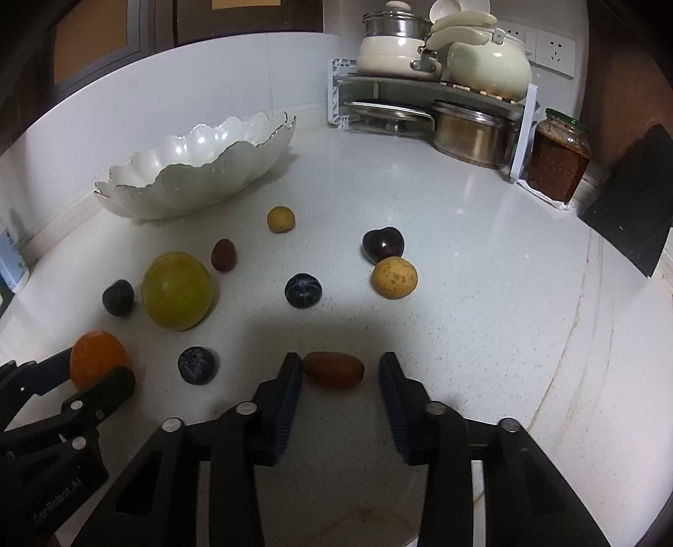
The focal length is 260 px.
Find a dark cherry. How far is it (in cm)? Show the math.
Position in the image: (383, 243)
Edge pixels: (362, 250), (403, 238)
Size in pixels = sqrt((403 - 362)^2 + (250 - 238)^2) = 43 px
Physical size: about 2.9 cm
Depth = focal length * physical size / size in pixels = 260 * 2.9 / 43 = 17.5 cm
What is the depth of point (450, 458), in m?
0.053
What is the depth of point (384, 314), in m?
0.153
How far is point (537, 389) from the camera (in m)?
0.112
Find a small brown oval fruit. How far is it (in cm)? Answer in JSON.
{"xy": [333, 370], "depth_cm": 11.6}
